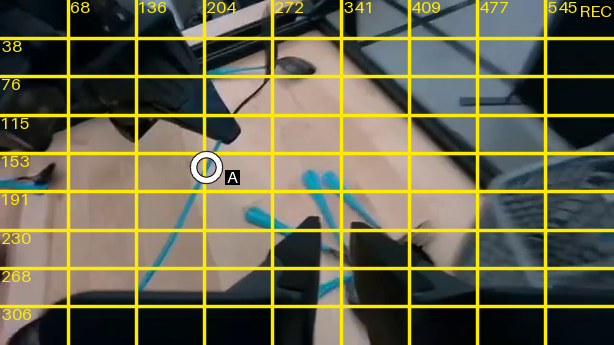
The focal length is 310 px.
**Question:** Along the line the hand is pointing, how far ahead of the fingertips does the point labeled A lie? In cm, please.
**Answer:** 30.2 cm

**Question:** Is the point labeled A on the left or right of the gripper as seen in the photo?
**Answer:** Left

